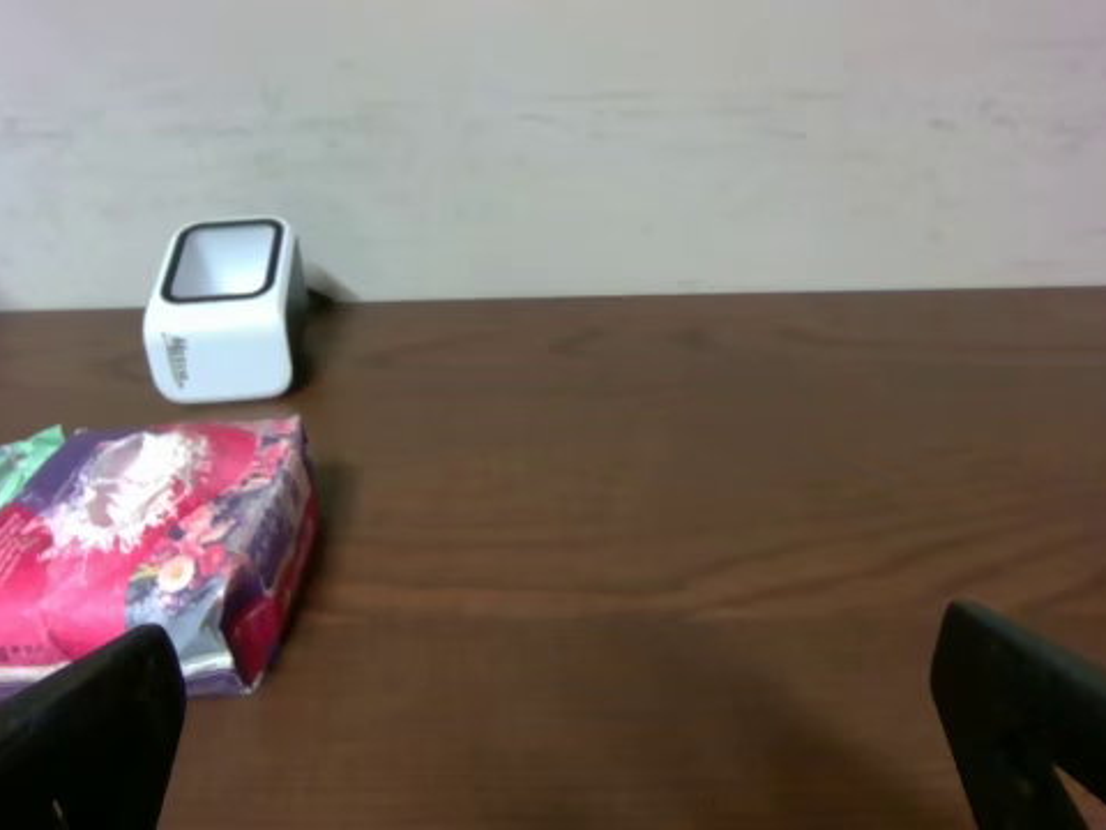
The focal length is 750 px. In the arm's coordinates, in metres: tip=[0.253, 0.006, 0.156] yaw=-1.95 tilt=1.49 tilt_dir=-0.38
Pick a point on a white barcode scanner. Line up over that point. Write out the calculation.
White barcode scanner: pixel (229, 303)
Going straight down, the gripper lands: below the picture
Offset right in the picture ≈ -0.198 m
Offset up in the picture ≈ 0.370 m
Picture right, in the arm's axes = (cos(yaw), sin(yaw)) = (cos(-1.95), sin(-1.95)) = (-0.370, -0.929)
Picture up, in the arm's axes = (-sin(yaw), cos(yaw)) = (0.929, -0.370)
Move = offset right × picture right + offset up × picture up = -0.198 × (-0.370, -0.929) + 0.370 × (0.929, -0.370) = (0.417, 0.047) m
Target = tip + move = (0.253, 0.006) + (0.417, 0.047) = (0.670, 0.053) m
Distance to move = √(0.417² + 0.047²) = 0.420 m
Already lined up (within 0.02 m)? 0.420 ≥ 0.02, so no
